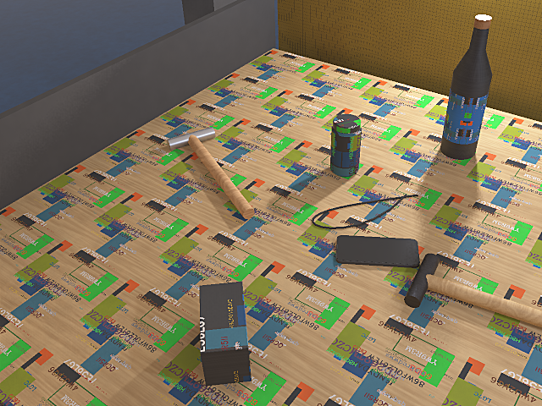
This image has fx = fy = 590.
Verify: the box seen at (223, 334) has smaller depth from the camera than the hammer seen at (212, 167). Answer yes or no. Yes.
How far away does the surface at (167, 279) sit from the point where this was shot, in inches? 40.3 inches.
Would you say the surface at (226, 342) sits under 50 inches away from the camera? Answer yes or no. Yes.
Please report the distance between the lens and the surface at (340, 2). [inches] 63.3 inches.
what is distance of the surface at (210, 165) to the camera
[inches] 49.3 inches.
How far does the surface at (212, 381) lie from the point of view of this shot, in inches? 33.3 inches.
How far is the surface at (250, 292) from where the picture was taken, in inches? 39.1 inches.
